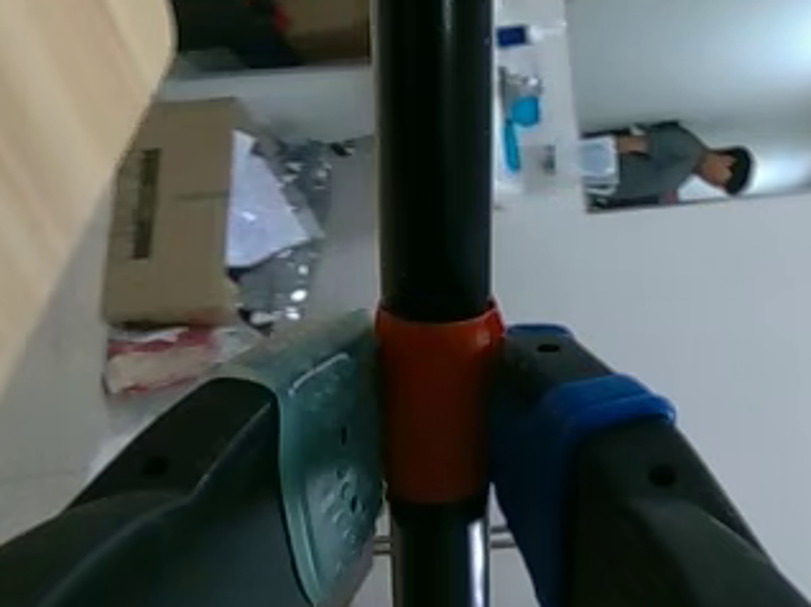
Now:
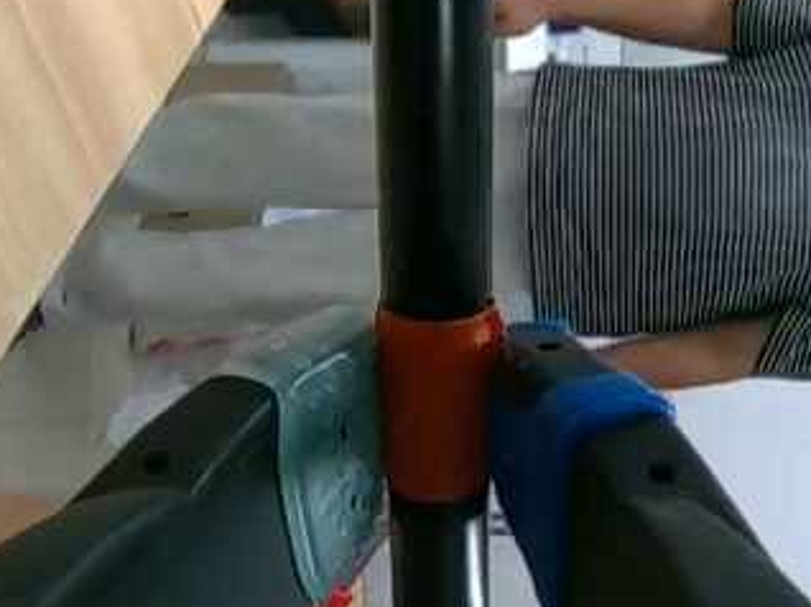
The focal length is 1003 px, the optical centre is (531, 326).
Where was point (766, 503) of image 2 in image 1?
[748, 496]
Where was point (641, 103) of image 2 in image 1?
moved
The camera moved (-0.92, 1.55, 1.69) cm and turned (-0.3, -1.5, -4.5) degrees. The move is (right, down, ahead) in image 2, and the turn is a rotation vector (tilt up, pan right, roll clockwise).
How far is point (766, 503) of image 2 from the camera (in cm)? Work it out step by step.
Same point in image 1: (748, 496)
Lens distortion: small
Without the rotation = (748, 496) rotated by (0.3, 1.5, 4.5) degrees = (761, 509)
Shift in y = 509 − 503 = 6 px, too small to triangulate
Estimated depth ≈ 246.6 cm
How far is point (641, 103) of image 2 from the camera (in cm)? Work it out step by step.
Same point in image 1: it moved, so can't triangulate
Estimated depth ≈ 121.2 cm
